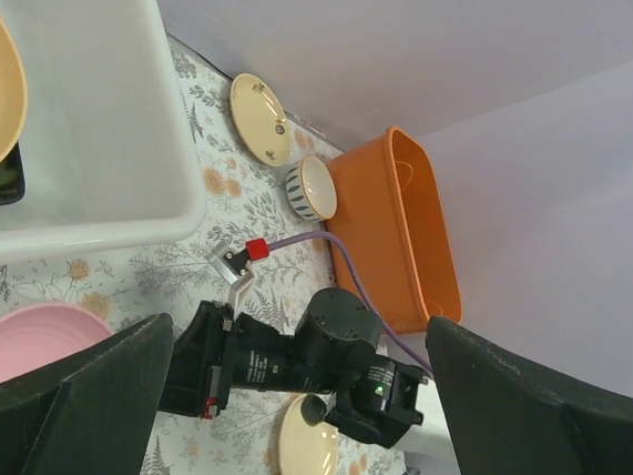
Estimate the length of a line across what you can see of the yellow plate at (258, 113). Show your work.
Physical size ≈ 15.0 cm
Edge pixels: (236, 78), (284, 162)
Apparent size = √((284 − 236)² + (162 − 78)²) = 97 px
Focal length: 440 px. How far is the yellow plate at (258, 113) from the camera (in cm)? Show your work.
Depth = focal length × physical size / apparent size = 440 × 15.0 / 97 = 68.0 cm
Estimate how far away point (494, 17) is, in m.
0.650
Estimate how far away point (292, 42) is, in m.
0.641
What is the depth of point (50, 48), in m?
0.398
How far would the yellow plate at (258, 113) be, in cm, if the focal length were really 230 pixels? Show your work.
Depth = focal length × physical size / apparent size = 230 × 15.0 / 97 = 35.6 cm
